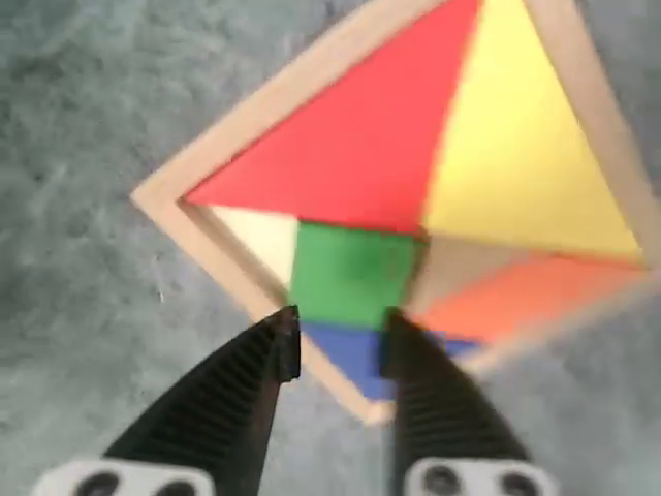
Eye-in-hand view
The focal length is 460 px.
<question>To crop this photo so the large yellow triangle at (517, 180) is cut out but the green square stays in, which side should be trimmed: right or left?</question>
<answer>right</answer>
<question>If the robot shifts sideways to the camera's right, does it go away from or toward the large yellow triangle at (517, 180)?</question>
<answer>toward</answer>
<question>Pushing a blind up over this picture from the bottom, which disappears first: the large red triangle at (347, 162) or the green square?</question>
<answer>the green square</answer>
